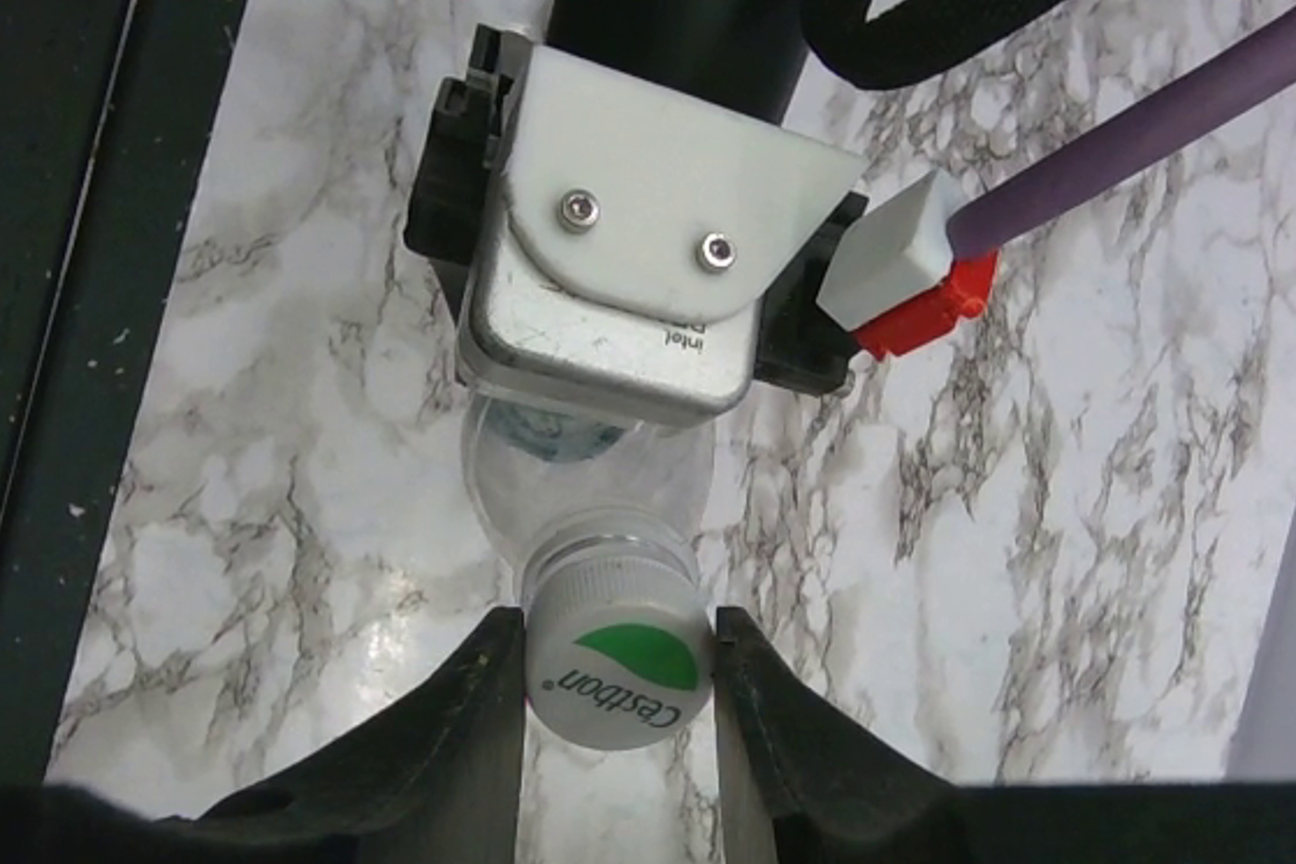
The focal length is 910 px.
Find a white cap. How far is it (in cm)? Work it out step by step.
Pixel: (620, 642)
Endpoints: (620, 538), (620, 749)
Size in the image = 749 - 538 = 211 px
True size ≈ 3.6 cm
Depth = focal length * true size / size in the image = 910 * 3.6 / 211 = 15.5 cm
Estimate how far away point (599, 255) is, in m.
0.122
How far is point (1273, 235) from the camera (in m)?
0.601
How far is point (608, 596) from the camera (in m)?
0.141
